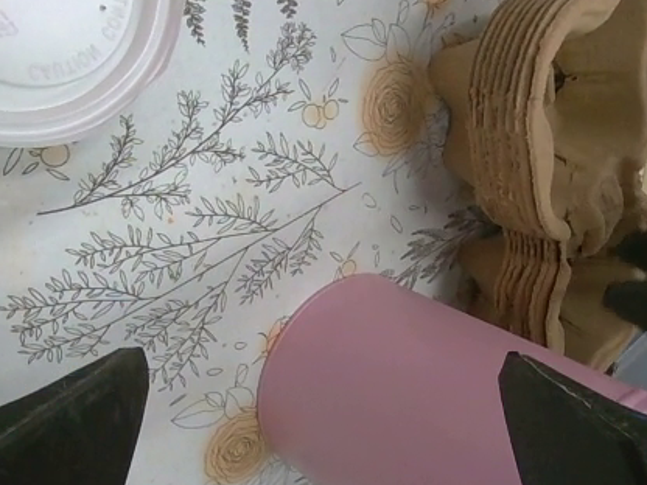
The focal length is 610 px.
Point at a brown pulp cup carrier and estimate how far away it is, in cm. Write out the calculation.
Position in the image: (571, 108)
Opposite edges: (446, 153), (643, 166)
Size in pixels = sqrt((643 - 446)^2 + (166 - 153)^2) = 197 px
Real size ≈ 9.8 cm
Distance from the camera = focal length * real size / size in pixels = 610 * 9.8 / 197 = 30.3 cm
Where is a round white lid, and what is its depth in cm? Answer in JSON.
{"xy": [5, 30], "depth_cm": 15.9}
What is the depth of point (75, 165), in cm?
19.4
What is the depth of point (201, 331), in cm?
24.8
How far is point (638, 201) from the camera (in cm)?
31.1
